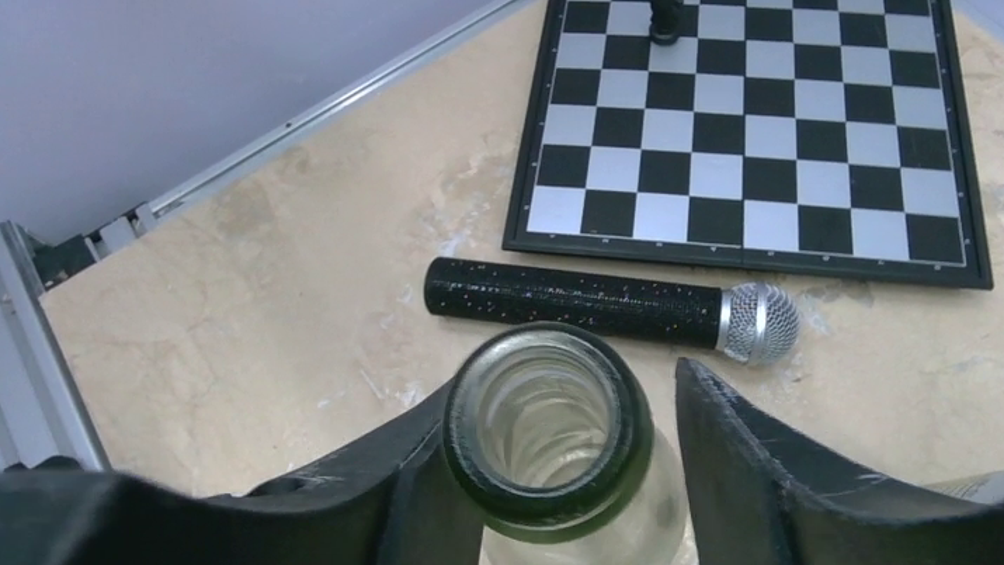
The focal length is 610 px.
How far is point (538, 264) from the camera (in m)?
0.42
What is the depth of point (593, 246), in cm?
40.5
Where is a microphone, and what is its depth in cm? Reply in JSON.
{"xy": [737, 321], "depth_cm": 35.4}
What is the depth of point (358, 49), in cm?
49.9
